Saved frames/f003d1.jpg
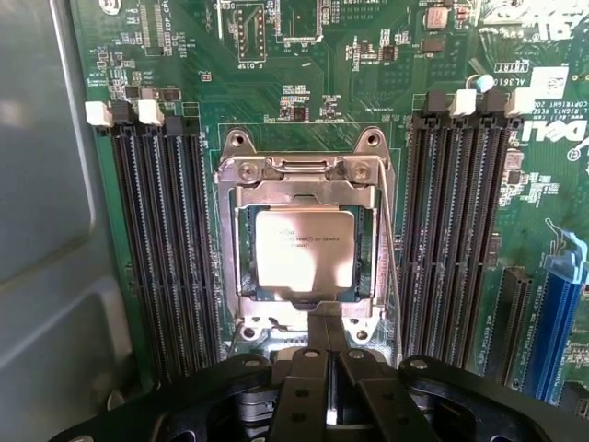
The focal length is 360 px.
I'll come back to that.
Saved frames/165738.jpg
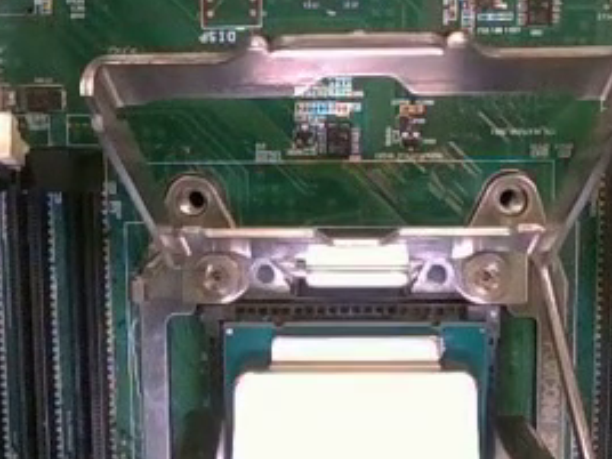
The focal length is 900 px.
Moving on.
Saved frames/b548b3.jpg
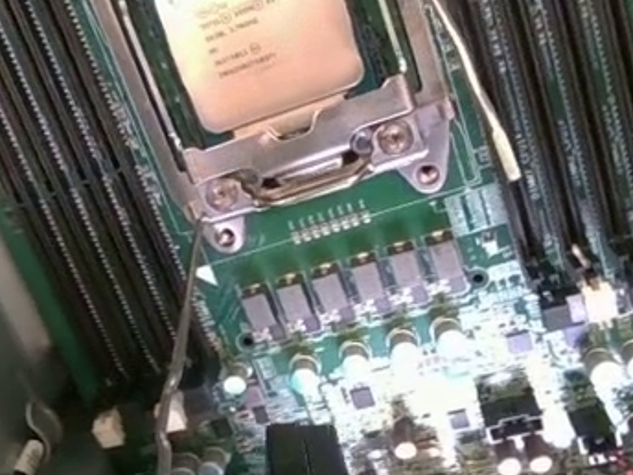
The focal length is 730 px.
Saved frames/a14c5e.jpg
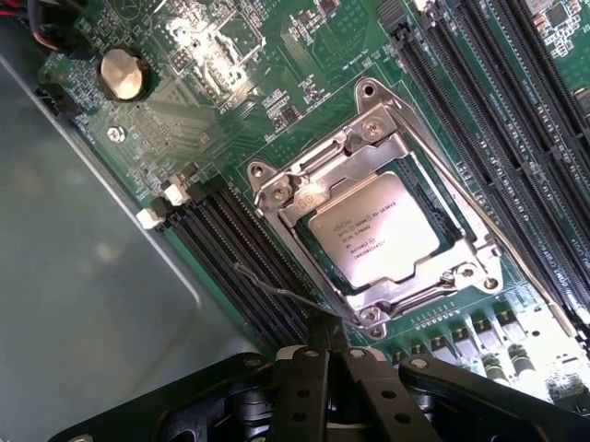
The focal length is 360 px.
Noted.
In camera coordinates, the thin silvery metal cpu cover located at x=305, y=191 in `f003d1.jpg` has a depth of 0.15 m.
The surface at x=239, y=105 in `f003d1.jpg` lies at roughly 0.15 m from the camera.
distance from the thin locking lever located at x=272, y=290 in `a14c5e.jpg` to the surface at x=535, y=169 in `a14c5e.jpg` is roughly 0.12 m
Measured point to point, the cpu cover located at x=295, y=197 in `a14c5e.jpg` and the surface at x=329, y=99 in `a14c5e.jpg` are 0.04 m apart.
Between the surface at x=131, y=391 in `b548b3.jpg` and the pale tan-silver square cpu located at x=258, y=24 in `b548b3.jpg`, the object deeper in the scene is the surface at x=131, y=391 in `b548b3.jpg`.
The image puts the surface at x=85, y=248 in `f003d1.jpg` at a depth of 0.15 m.
